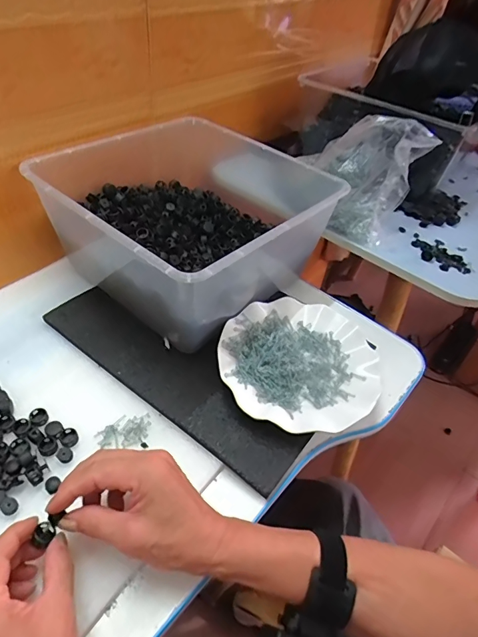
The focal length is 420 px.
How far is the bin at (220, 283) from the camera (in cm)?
58.5
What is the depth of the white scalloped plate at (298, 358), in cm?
49.2
